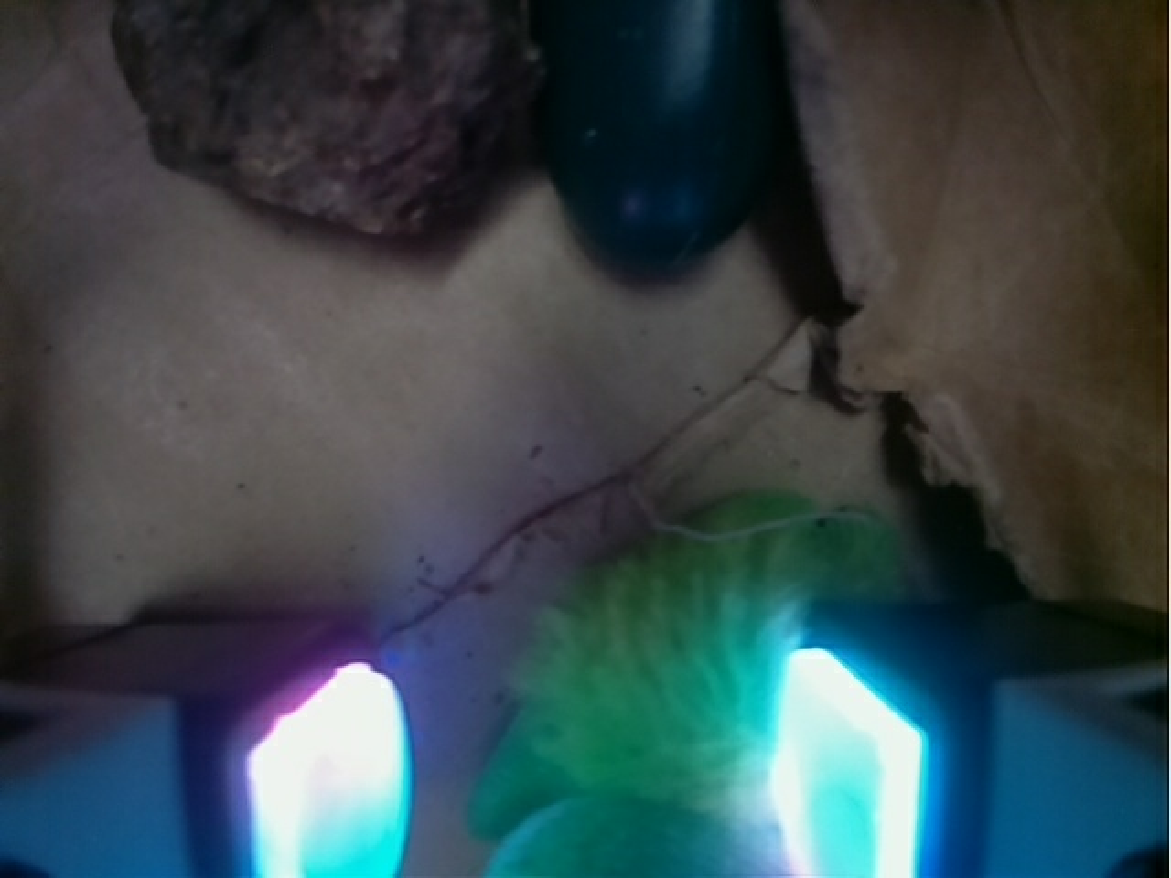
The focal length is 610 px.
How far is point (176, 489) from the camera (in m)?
0.06
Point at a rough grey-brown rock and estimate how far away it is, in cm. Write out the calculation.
Position in the image: (359, 114)
Edges: (147, 116), (515, 116)
Apparent size = 515 − 147 = 368 px
Physical size ≈ 2.9 cm
Distance from the camera = focal length × physical size ÷ apparent size = 610 × 2.9 ÷ 368 = 4.8 cm
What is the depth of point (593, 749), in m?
0.07
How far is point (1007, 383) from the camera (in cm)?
7.7
